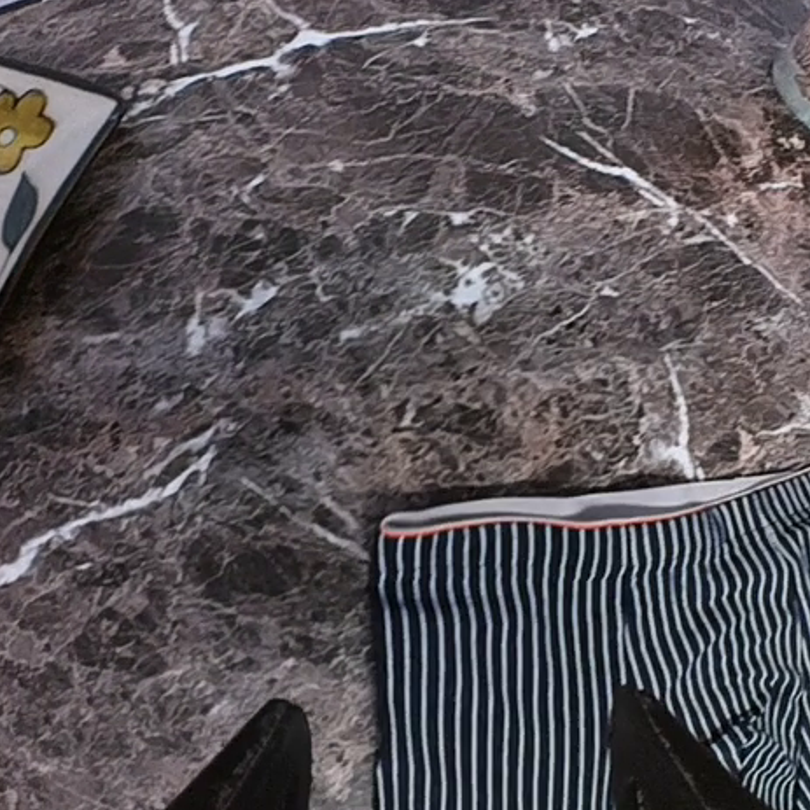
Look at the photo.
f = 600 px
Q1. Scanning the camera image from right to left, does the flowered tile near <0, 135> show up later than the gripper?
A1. yes

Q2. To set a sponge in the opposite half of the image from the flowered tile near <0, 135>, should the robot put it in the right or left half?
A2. right

